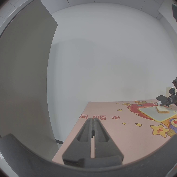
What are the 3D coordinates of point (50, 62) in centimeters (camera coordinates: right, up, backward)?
(-51.0, 34.4, -69.2)

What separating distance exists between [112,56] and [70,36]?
0.617m

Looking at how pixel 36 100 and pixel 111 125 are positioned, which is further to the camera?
pixel 36 100

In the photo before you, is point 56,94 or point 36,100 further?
point 56,94

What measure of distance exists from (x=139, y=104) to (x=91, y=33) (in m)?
0.964

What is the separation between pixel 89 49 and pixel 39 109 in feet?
2.529

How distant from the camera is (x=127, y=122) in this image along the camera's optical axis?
21.7cm

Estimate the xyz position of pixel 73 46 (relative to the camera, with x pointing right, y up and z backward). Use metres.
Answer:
(-0.180, 0.510, -0.642)

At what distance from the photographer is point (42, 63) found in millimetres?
420

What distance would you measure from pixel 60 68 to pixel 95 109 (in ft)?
1.991

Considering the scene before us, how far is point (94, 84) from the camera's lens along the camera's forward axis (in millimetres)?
626

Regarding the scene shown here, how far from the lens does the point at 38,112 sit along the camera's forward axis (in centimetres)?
38.0

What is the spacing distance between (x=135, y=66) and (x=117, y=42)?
1.186 feet

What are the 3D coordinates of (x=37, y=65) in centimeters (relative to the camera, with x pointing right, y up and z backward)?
(-40.0, 17.6, -37.3)

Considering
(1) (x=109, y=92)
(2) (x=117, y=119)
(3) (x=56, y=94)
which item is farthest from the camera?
(3) (x=56, y=94)

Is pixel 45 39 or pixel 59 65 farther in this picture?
pixel 59 65

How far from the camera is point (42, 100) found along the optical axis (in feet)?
1.437

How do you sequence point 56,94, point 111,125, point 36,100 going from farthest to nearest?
1. point 56,94
2. point 36,100
3. point 111,125

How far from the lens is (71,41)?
2.111ft

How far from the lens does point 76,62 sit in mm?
646

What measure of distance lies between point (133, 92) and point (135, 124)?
1.632ft

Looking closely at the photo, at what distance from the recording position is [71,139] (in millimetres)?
145

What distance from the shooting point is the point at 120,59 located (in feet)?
1.907
